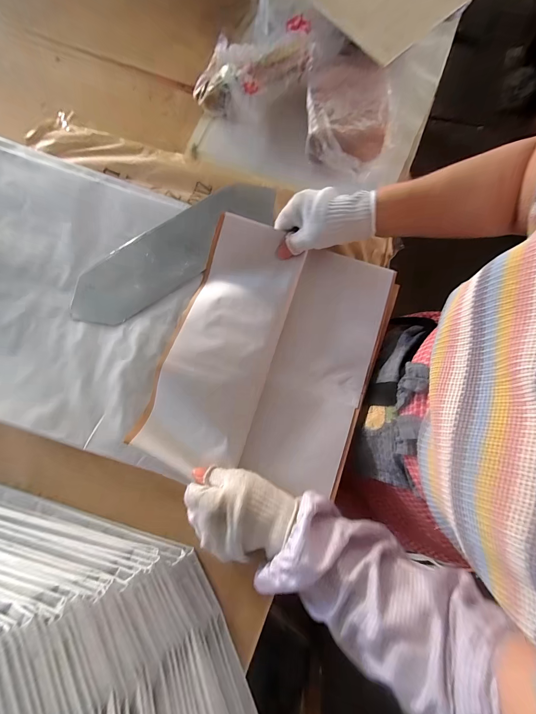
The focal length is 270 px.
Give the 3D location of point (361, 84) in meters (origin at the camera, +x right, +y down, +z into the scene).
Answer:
(0.138, -0.402, 0.401)

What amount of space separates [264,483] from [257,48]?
65.2 centimetres

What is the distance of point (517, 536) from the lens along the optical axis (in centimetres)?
17.1

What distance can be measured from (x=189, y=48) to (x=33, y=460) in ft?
2.61

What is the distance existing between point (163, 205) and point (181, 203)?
0.089 ft

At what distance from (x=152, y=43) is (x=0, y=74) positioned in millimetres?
282

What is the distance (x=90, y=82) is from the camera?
1.585ft

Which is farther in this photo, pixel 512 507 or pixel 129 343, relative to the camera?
pixel 129 343

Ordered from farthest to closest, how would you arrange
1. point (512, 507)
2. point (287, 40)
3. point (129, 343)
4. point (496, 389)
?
point (287, 40) → point (129, 343) → point (496, 389) → point (512, 507)

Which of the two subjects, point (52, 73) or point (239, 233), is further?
point (52, 73)

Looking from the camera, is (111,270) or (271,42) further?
(271,42)

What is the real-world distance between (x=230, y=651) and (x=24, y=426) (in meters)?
0.35

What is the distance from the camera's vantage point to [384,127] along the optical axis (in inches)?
15.20

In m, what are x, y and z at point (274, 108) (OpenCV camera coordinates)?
(0.011, -0.416, 0.456)

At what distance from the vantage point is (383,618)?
0.743ft

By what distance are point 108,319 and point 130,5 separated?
25.16 inches

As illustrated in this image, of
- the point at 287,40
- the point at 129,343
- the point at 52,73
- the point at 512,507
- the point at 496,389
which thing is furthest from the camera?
the point at 52,73

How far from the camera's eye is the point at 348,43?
409mm

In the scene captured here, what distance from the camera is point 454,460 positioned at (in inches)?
8.52

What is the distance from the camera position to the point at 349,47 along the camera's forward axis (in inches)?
16.17

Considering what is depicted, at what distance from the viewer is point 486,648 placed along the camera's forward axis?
0.21 m

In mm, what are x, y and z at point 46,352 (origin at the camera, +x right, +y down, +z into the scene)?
(-295, -6, 363)

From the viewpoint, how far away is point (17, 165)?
0.41 m
